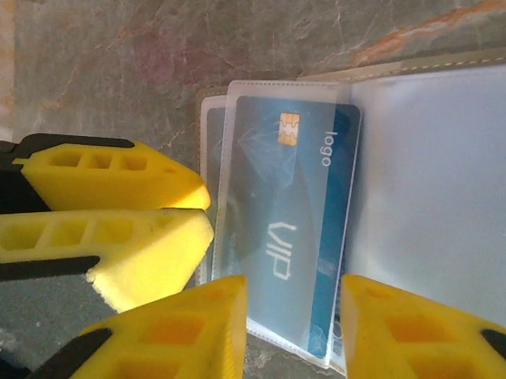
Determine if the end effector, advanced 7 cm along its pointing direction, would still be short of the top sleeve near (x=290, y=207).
No.
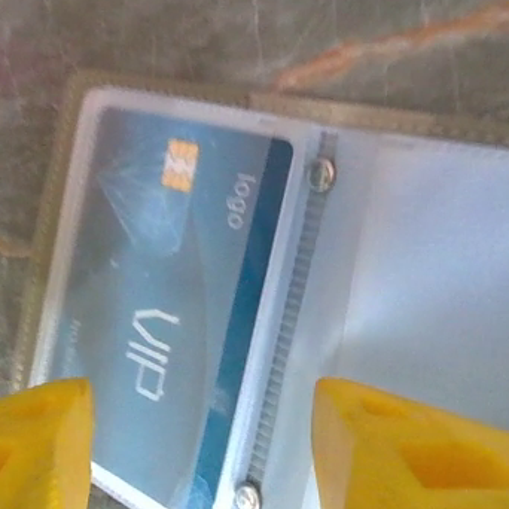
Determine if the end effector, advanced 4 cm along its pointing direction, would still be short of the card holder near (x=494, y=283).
No.
